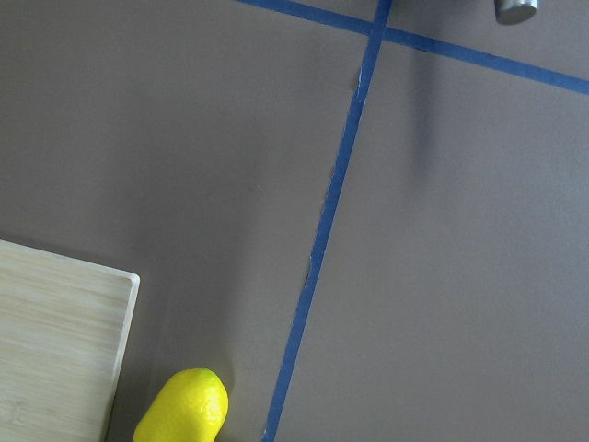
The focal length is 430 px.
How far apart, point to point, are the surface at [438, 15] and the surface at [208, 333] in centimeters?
30.4 cm

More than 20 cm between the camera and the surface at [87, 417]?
yes

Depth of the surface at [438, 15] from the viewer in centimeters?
32.3 cm

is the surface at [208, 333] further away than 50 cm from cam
no

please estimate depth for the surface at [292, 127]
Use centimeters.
32.8 cm

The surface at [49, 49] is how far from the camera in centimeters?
32.4 cm

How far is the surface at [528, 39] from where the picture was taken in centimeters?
32.5 cm

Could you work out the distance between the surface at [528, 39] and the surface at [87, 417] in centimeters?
44.9 cm

